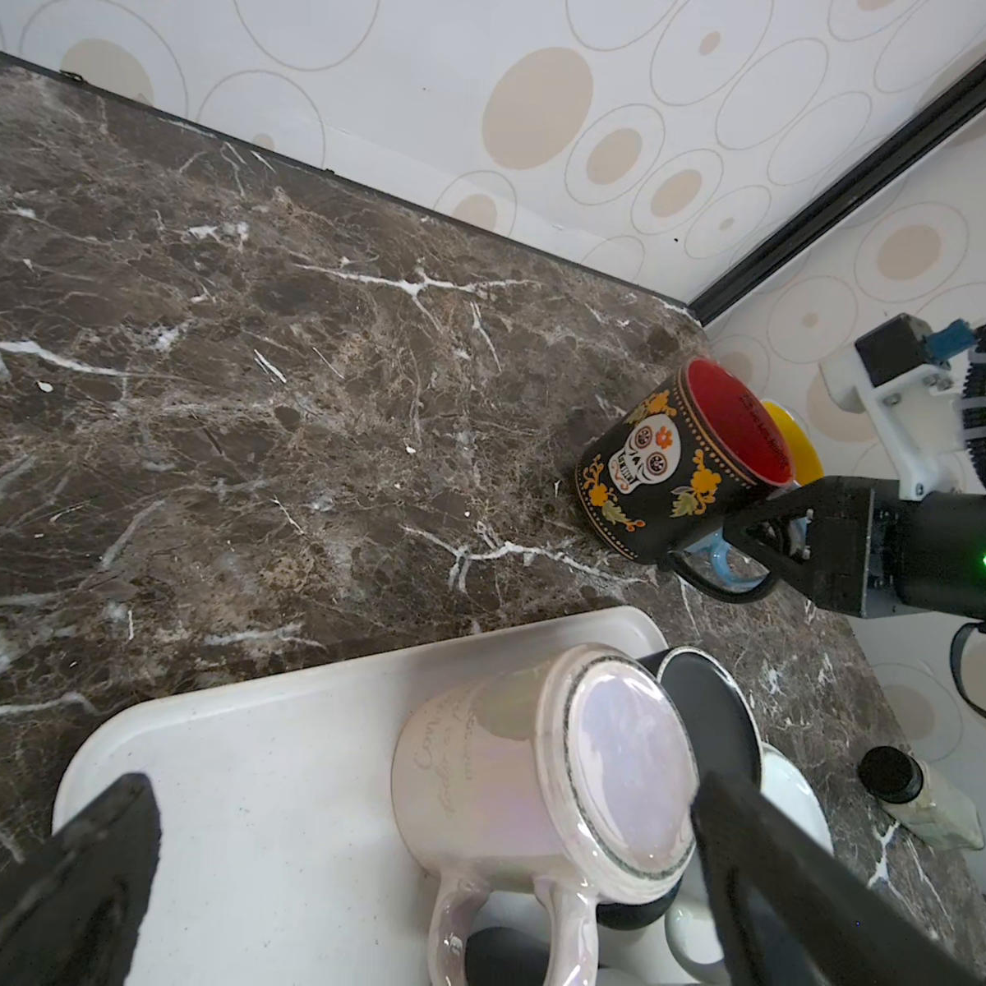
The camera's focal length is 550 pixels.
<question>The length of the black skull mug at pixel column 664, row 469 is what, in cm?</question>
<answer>14.7 cm.</answer>
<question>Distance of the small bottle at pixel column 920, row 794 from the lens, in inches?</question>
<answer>18.6 in.</answer>
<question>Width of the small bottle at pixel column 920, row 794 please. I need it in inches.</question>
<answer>2.2 in.</answer>
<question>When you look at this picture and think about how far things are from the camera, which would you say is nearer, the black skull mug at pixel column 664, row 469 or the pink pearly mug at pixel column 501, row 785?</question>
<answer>The pink pearly mug.</answer>
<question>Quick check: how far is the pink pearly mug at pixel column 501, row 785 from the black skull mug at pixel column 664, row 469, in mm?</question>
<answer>243 mm.</answer>
